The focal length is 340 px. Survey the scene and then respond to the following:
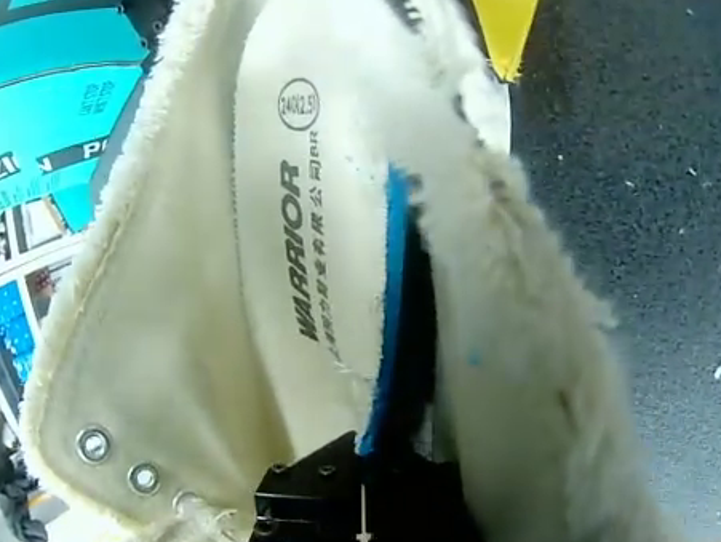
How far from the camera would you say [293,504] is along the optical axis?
6.4 cm

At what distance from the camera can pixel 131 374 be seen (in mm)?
67

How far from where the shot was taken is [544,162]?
0.211ft

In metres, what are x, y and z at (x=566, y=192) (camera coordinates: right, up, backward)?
(0.045, 0.019, -0.063)

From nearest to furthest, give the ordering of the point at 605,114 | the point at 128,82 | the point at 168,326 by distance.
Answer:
the point at 605,114 < the point at 168,326 < the point at 128,82

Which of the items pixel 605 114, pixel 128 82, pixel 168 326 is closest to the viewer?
pixel 605 114

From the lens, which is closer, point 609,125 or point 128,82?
point 609,125

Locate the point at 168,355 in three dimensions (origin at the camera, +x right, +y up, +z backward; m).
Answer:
(-0.051, -0.021, -0.077)

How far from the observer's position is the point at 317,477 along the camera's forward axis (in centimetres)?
7.4

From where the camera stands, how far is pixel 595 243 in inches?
2.44

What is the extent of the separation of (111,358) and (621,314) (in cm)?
12.0

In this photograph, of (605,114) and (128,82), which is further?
(128,82)

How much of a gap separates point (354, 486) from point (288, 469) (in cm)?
2.0

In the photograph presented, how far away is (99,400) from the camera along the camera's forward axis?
0.06m

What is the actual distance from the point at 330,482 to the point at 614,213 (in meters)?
0.09

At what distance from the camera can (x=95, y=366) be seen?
0.06 m

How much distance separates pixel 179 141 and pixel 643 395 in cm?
13.2

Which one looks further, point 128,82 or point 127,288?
point 128,82

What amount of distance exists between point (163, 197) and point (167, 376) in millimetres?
46

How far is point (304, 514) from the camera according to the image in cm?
6.4

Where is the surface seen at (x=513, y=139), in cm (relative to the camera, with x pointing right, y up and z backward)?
(3.4, 3.0, -6.6)

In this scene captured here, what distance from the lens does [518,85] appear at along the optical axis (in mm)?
61

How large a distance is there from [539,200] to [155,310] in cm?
9.5
